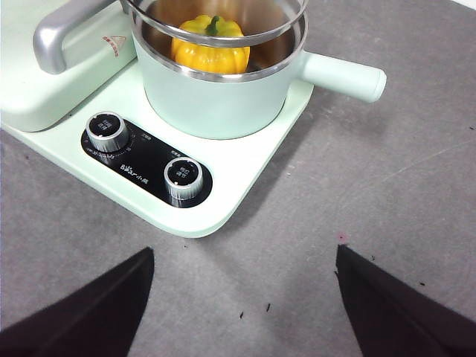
**Would the test x > width / 2 evaluate to true for the handle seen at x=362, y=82?**
Yes

**If the handle had been mistakenly moved to exactly where the lid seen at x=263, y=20 is, which way would it need to go back in the image, right or left?**
Right

